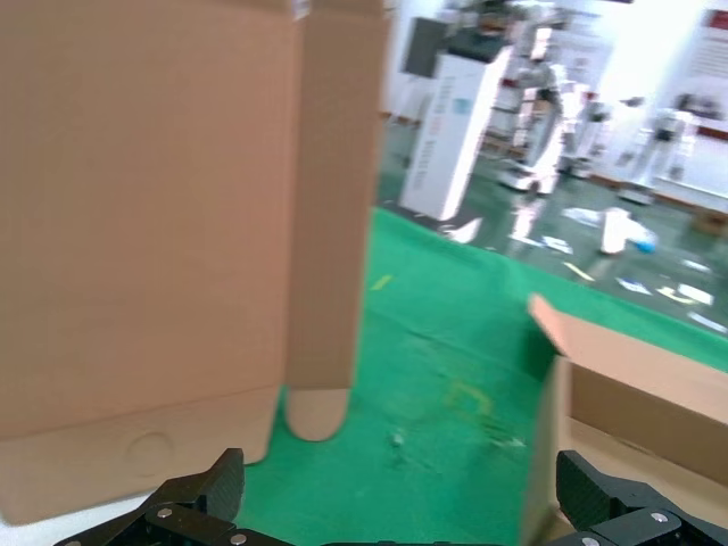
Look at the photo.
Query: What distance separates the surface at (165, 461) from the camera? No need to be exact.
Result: 0.26 meters
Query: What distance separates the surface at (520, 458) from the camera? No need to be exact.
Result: 0.33 meters
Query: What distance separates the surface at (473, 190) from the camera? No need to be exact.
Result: 4.28 meters
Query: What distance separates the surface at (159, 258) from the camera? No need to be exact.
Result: 0.24 meters
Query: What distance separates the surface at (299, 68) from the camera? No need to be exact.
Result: 0.23 meters
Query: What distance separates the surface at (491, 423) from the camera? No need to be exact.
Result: 0.36 meters
